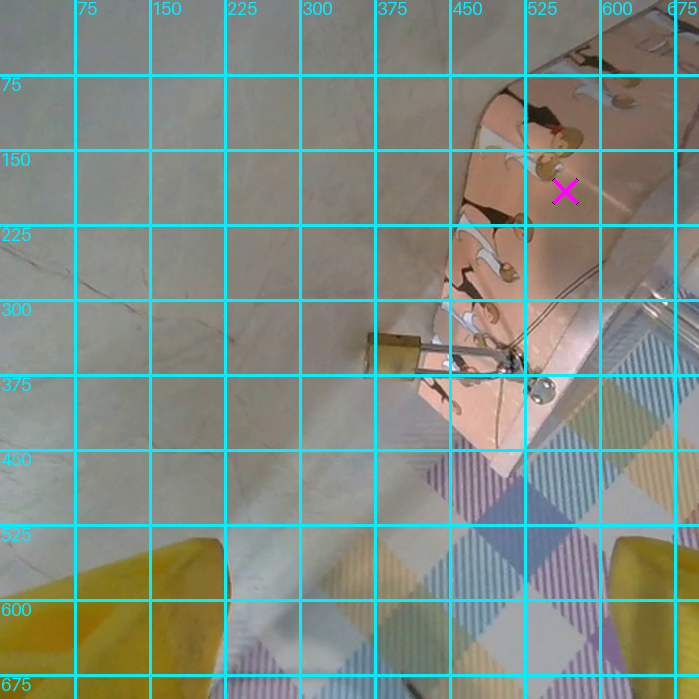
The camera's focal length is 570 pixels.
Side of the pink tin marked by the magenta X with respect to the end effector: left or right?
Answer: Looks like right.
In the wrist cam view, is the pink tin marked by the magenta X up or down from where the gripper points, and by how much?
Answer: 0.033 m up.
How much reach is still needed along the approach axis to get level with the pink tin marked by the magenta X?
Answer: The pink tin marked by the magenta X is 0.146 m ahead.
